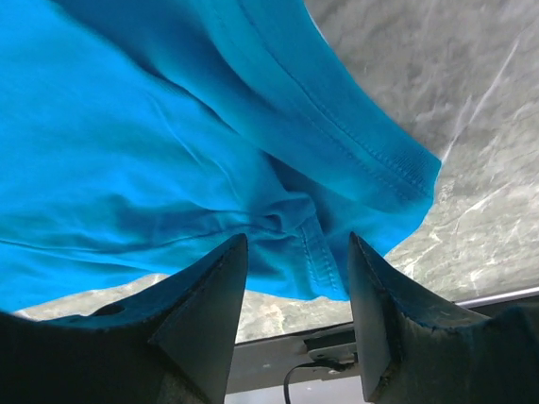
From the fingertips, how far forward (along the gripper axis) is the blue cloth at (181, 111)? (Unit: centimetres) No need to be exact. 2 cm
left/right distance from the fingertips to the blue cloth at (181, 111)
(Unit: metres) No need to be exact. 0.04 m to the left
